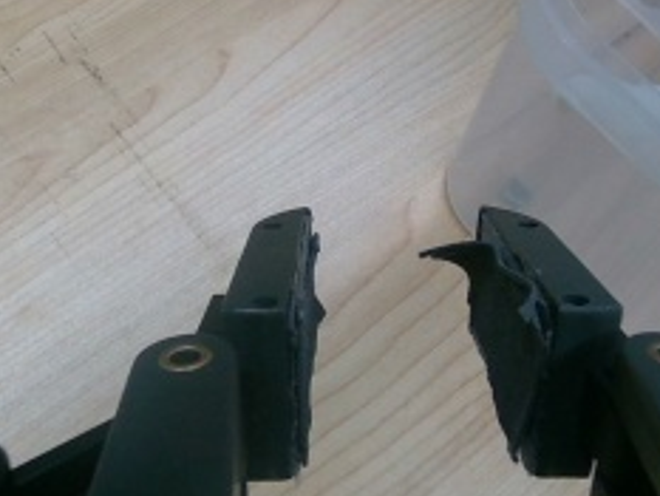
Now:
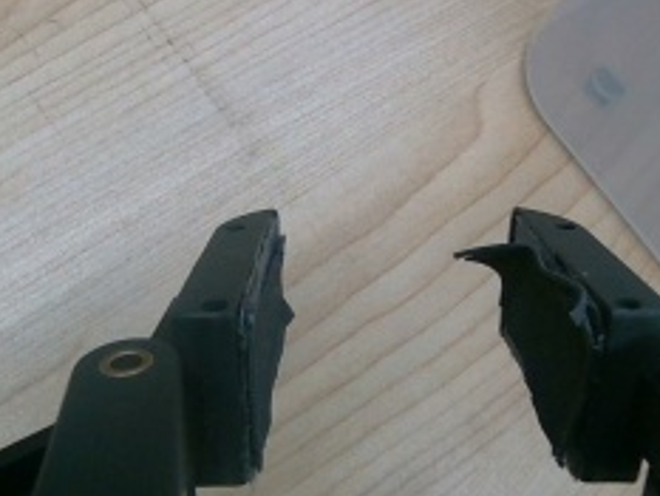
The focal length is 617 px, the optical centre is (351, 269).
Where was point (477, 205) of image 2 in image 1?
[408, 299]
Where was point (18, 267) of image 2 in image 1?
[43, 371]
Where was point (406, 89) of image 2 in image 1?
[348, 208]
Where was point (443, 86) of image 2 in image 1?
[379, 203]
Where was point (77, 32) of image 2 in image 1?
[88, 183]
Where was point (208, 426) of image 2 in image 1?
on the gripper
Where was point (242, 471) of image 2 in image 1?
on the gripper
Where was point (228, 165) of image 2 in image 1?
[205, 280]
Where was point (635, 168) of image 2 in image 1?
hidden
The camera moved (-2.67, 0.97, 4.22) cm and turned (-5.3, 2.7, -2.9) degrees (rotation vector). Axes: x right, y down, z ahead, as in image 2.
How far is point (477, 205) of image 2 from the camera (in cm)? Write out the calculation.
In image 1: (408, 299)
Lens distortion: small
Corrected for the turn = (408, 299) rotated by (5.3, -2.7, 2.9) degrees = (379, 244)
Disparity in x = 379 - 477 = -98 px
Pixels from centre = 379 - 351 = 28 px
Depth = (focal length * move right - pixels from centre * move ahead) / disparity = (617 * (-2.67) - 28 * 4.22) / (-98) = (-1647.39 - 118.16) / (-98) = -1765.55 / (-98) = 18.0 cm
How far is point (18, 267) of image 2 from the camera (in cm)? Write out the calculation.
In image 1: (43, 371)
Lens distortion: small
Corrected for the turn = (43, 371) rotated by (5.3, -2.7, 2.9) degrees = (6, 298)
Disparity in y = 298 - 267 = 31 px
Pixels from centre = 298 - 269 = 29 px
Depth = (focal length * move down - pixels from centre * move ahead) / disparity = (617 * 0.97 - 29 * 4.22) / 31 = (598.49 - 122.38) / 31 = 476.11 / 31 = 15.4 cm
